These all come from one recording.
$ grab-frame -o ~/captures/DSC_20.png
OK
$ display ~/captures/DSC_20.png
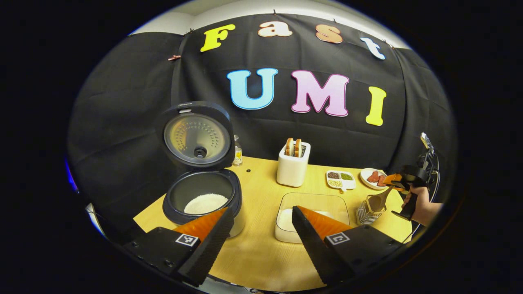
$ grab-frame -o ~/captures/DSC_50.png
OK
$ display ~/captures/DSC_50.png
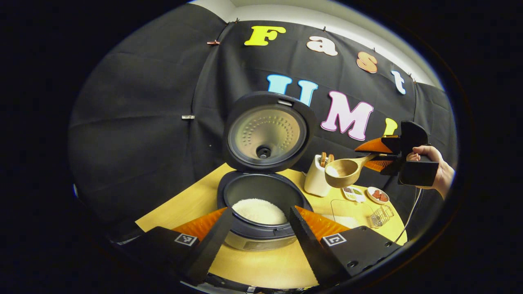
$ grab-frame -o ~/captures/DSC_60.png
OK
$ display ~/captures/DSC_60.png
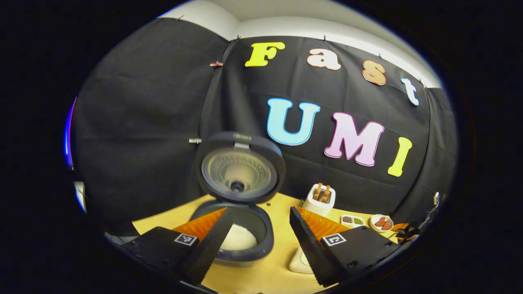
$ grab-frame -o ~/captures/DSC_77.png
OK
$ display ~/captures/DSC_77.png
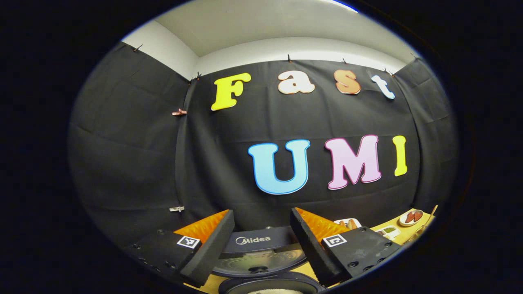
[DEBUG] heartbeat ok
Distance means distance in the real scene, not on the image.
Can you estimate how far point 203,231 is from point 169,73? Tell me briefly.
The distance from point 169,73 to point 203,231 is 114.0 centimetres.
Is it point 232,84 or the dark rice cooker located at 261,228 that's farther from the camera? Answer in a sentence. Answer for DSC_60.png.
Of point 232,84 and the dark rice cooker located at 261,228, the more distant from the viewpoint is point 232,84.
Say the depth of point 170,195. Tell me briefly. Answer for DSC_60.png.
In camera coordinates, point 170,195 has a depth of 74.2 centimetres.
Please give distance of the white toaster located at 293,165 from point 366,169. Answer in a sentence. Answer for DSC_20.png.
The distance separating the white toaster located at 293,165 and point 366,169 is roughly 51.4 centimetres.
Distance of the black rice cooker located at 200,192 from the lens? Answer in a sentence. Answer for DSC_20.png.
The black rice cooker located at 200,192 lies at roughly 40.8 centimetres from the camera.
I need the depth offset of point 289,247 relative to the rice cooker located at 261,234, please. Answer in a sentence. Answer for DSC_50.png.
Seen from the camera, point 289,247 lies further off than the rice cooker located at 261,234 by about 8.3 centimetres.
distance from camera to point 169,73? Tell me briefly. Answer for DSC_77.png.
Point 169,73 appears at a camera distance of 63.6 centimetres.
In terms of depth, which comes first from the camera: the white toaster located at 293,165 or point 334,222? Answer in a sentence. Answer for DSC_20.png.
Between the white toaster located at 293,165 and point 334,222, the one that comes first in depth is point 334,222.
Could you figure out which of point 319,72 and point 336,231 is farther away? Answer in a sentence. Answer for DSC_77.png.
As for point 319,72 and point 336,231, the farther away is point 319,72.
